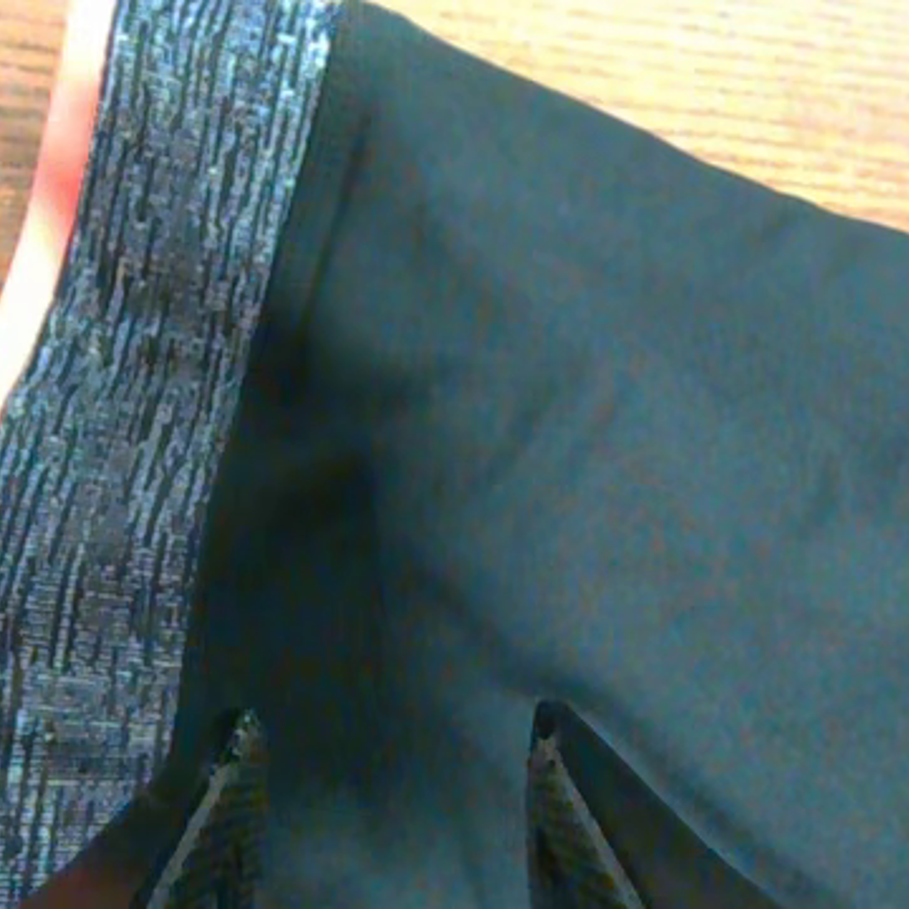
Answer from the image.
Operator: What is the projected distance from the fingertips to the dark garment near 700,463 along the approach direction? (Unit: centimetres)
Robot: Roughly 9.2 cm ahead of the tips.
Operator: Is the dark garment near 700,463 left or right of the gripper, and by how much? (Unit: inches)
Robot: 2.8 in to the right, approximately.
